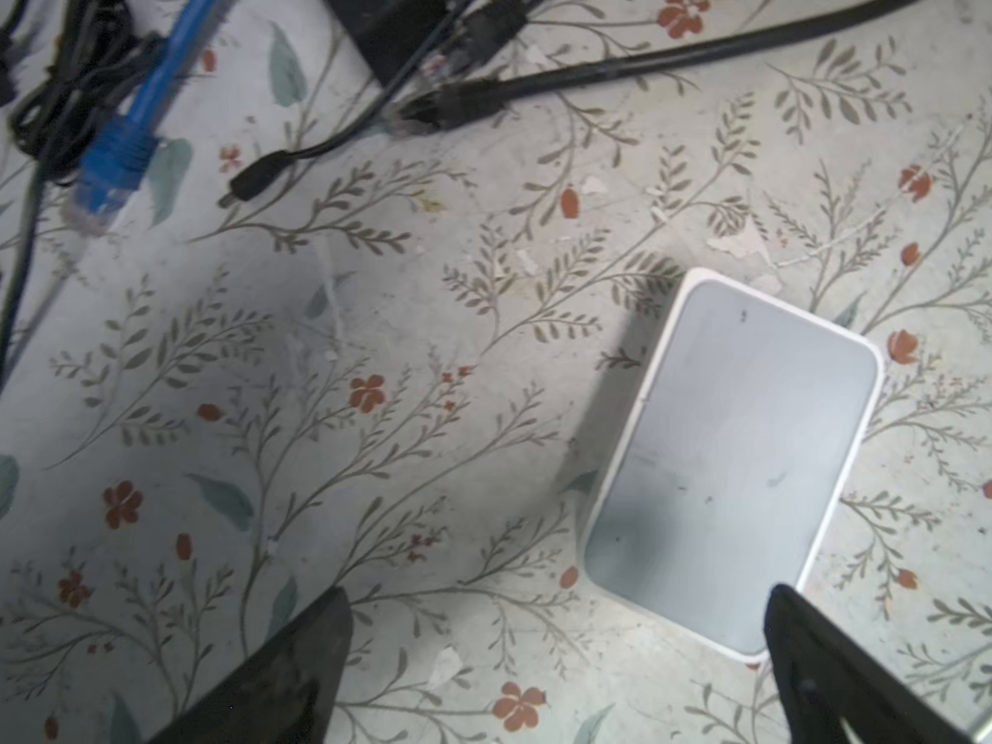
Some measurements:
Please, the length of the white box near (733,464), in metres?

0.10 metres

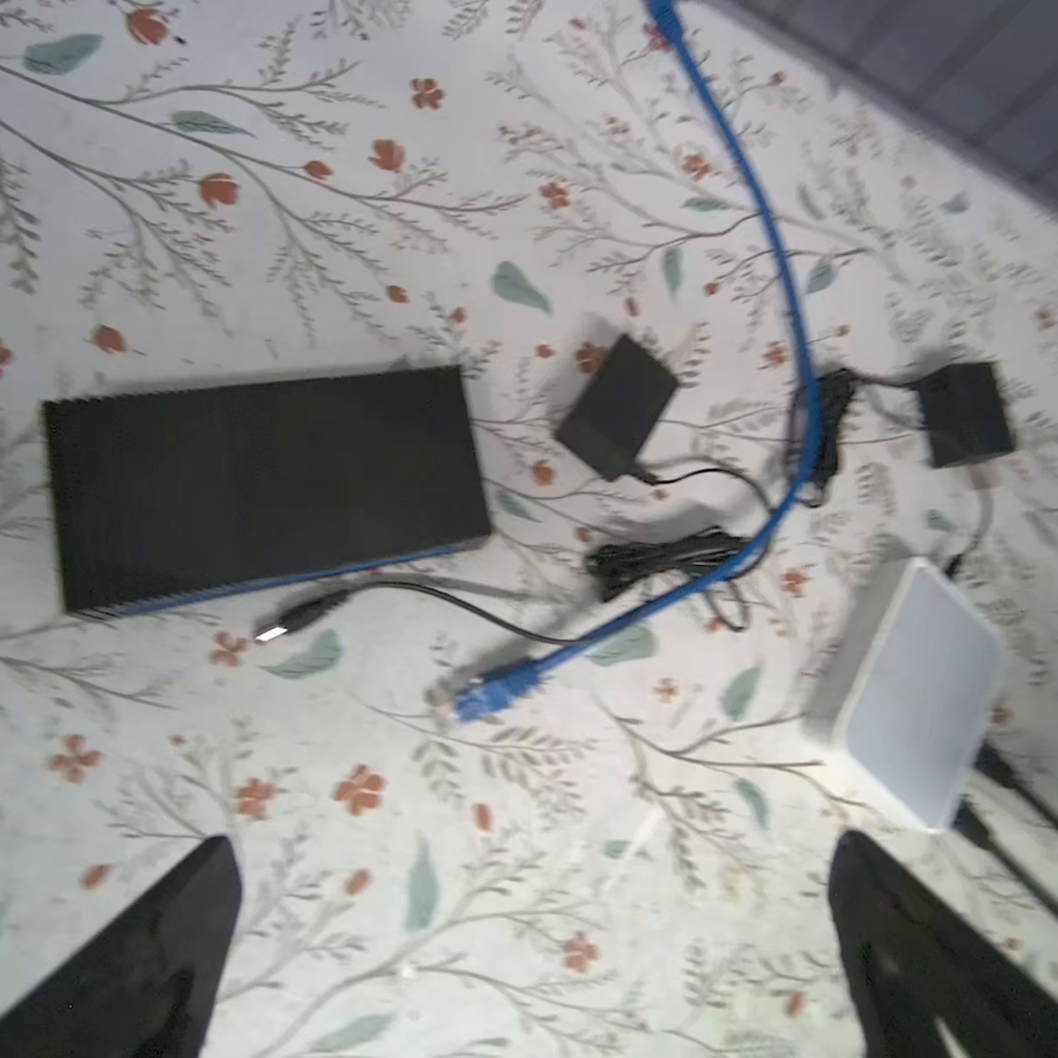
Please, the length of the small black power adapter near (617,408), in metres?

0.05 metres

